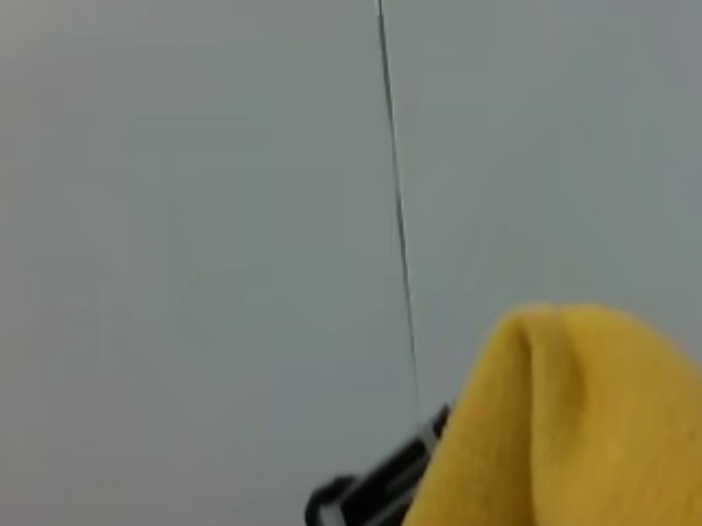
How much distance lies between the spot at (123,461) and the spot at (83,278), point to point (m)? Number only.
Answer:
0.110
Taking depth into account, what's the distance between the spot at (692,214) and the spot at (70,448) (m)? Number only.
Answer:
0.402
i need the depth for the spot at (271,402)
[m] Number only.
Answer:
0.766
